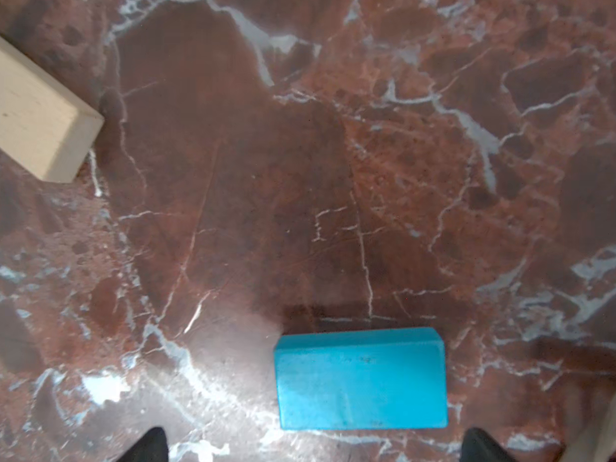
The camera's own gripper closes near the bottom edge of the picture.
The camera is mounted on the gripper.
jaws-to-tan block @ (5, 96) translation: Left by 113 mm, up by 80 mm and forward by 69 mm
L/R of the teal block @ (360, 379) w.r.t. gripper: Right
